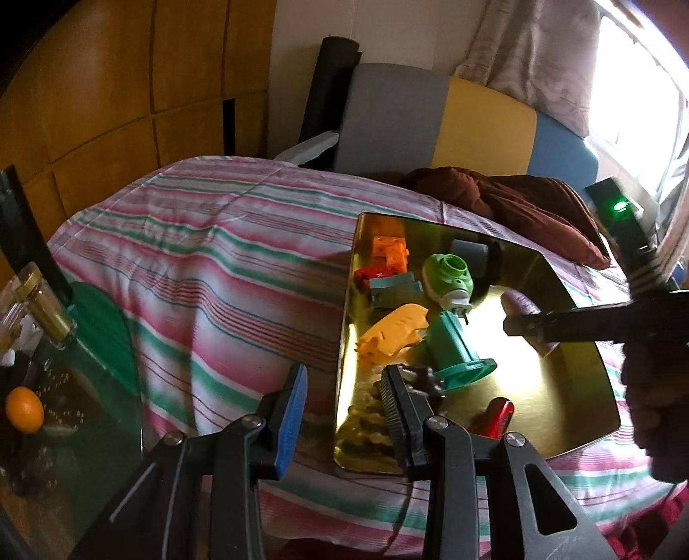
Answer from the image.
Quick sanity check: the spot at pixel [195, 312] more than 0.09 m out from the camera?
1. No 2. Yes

2

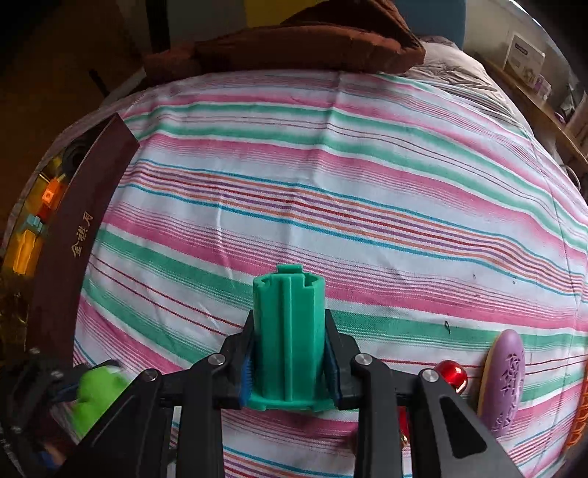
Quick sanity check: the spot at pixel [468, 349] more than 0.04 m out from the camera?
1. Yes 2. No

1

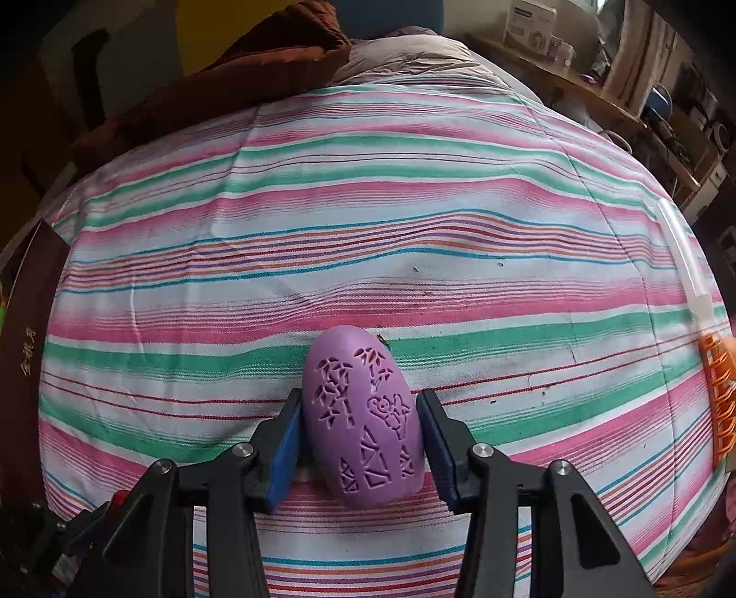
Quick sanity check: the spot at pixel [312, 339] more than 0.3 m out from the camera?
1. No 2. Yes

1

